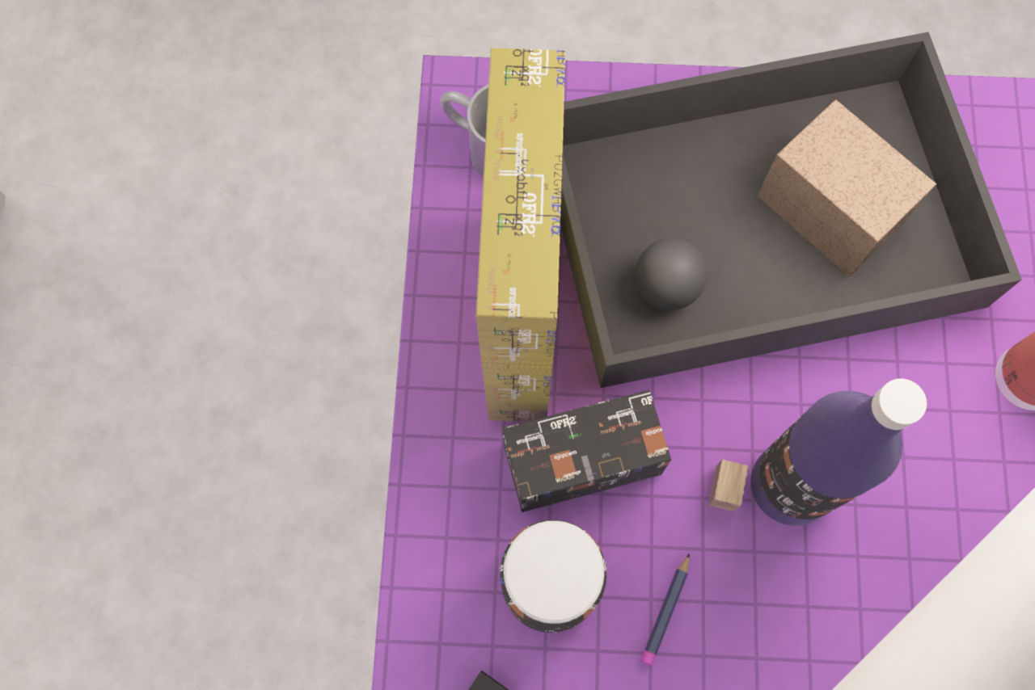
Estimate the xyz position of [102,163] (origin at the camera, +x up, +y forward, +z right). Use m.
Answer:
(0.352, 2.121, -0.806)

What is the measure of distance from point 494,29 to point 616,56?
9.95 inches

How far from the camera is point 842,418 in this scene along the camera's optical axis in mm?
776

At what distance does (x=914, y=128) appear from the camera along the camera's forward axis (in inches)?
43.18

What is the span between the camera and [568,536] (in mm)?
879

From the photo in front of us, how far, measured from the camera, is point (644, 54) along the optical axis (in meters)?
2.190

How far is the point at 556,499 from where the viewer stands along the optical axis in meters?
0.967

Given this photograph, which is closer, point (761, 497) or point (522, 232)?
point (522, 232)

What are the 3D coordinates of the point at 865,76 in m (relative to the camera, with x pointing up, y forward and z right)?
(0.268, 1.089, 0.347)

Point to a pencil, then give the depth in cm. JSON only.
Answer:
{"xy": [665, 612], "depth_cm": 94.9}

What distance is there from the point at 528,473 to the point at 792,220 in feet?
1.207

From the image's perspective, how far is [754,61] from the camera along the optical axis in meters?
2.184

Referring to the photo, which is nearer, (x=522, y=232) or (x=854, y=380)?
(x=522, y=232)

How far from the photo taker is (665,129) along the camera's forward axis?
109.7cm

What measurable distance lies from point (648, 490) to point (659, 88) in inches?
14.80

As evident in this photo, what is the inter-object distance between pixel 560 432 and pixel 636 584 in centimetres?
15.6

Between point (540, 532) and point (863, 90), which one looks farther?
point (863, 90)

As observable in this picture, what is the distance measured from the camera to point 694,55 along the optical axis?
7.182ft
